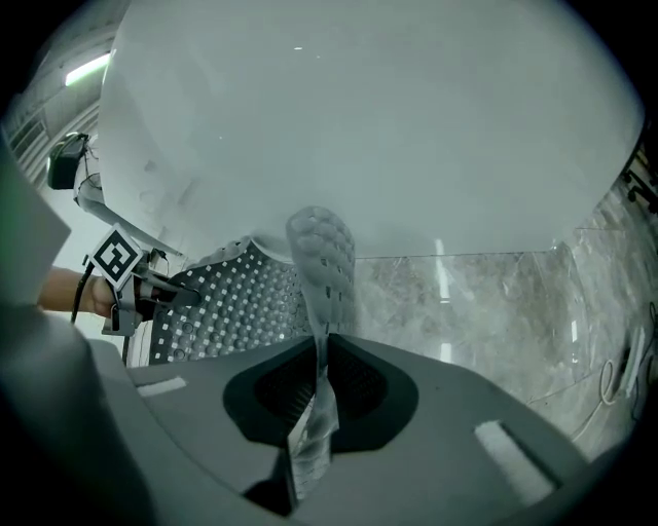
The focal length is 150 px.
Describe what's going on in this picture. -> A wide-angle camera looks past a gripper whose dark-padded jaws are pinching part of a bumpy, flexible sheet. On the left, a hand is at a second device with a black-and-white marker on it, next to the sheet. A big pale surface fills the upper part of the view, with a shiny marbled floor on the right.
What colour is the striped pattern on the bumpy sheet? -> It isn't striped; it's covered in dots or bumps.
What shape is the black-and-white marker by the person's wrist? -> Square, tilted like a diamond.
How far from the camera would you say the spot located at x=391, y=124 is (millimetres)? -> Its depth is about 113 mm.
